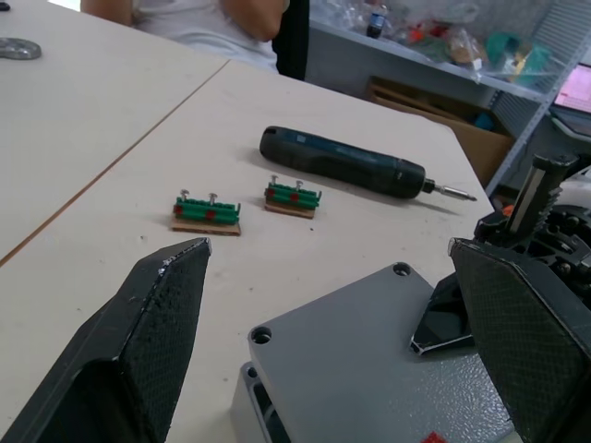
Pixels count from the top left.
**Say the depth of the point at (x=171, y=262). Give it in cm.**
The camera is 7.6 cm from the point at (x=171, y=262).

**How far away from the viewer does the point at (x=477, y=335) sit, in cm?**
Close to 8.7 cm.

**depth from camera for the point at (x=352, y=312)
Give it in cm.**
The camera is 14.8 cm from the point at (x=352, y=312).

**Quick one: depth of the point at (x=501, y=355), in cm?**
Somewhere near 7.6 cm.

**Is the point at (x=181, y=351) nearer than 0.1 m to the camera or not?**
Yes.

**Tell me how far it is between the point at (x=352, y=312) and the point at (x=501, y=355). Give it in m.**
Approximately 0.075 m.

